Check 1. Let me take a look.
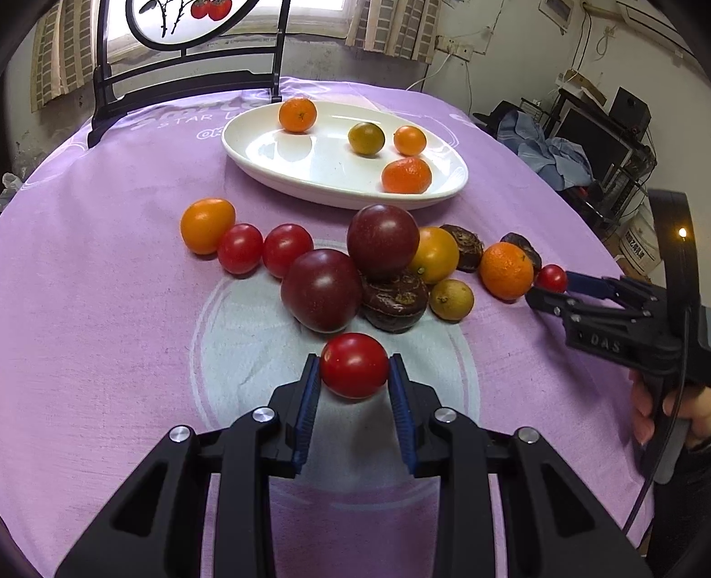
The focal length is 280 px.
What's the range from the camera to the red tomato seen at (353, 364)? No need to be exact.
Roughly 4 inches.
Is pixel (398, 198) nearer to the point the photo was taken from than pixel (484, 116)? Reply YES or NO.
YES
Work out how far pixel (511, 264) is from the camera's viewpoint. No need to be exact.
The camera is 7 inches from pixel (511, 264).
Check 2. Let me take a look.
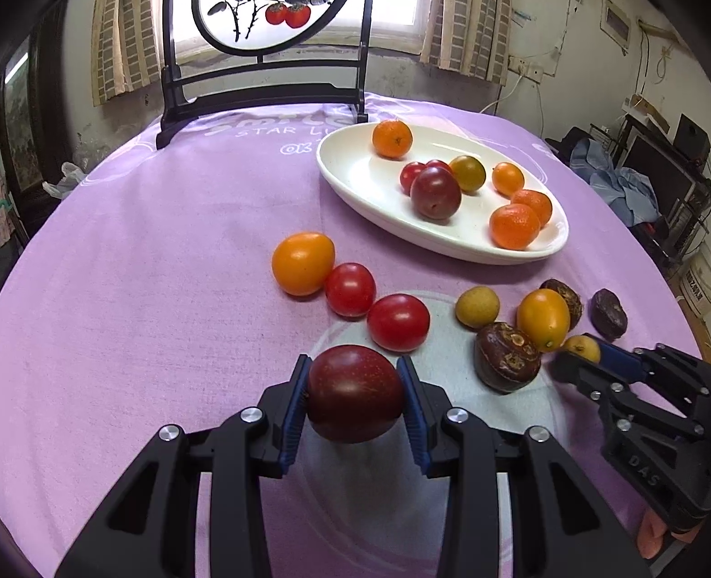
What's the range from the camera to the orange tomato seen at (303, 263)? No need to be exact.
6 inches or so.
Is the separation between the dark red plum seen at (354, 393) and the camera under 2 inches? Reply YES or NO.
NO
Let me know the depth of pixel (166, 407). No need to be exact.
4 inches, roughly.
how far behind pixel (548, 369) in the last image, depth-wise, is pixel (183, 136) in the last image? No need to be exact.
The gap is 8 inches.
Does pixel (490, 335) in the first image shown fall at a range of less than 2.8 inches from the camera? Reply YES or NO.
NO
